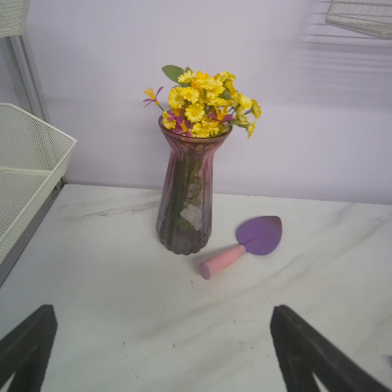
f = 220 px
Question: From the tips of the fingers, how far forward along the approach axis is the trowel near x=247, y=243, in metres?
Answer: 0.267 m

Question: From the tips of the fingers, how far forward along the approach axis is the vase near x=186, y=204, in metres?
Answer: 0.242 m

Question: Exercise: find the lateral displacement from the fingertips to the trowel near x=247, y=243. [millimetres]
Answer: right by 151 mm

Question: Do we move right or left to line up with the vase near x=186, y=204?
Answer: right

